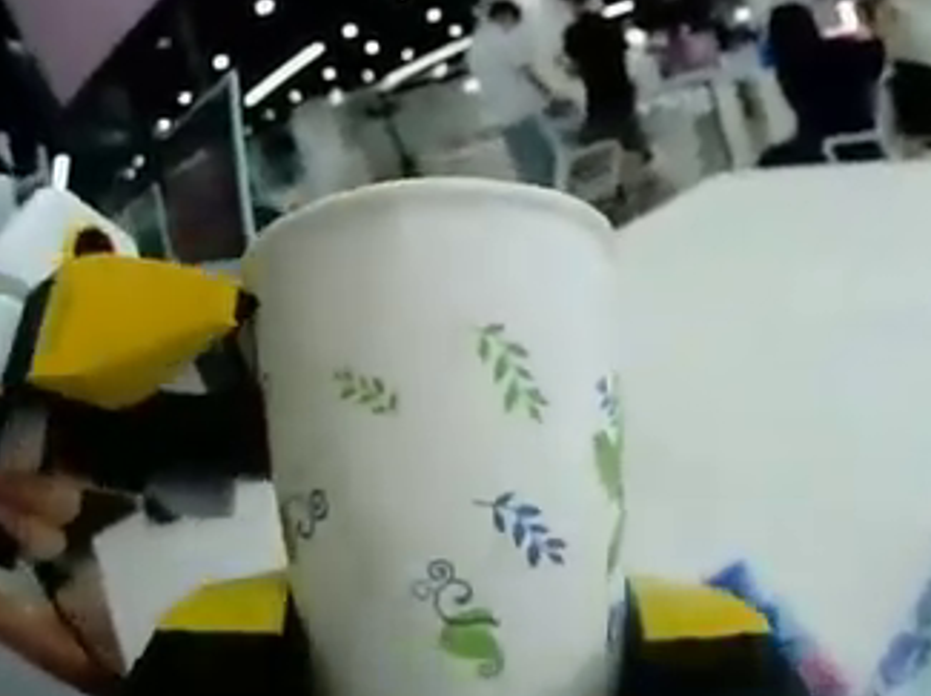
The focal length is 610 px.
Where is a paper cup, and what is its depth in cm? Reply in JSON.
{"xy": [436, 348], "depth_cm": 7.8}
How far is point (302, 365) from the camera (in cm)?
8.0
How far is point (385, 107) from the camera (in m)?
4.717
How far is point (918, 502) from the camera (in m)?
0.235
